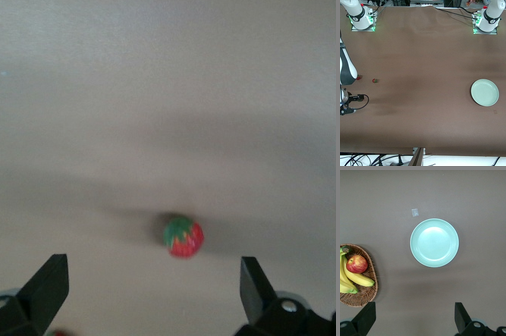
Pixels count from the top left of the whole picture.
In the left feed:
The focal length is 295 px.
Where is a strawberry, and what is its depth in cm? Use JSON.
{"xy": [183, 237], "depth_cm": 22.4}
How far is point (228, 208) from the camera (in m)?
0.242
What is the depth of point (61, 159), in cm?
23.3
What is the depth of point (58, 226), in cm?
24.8
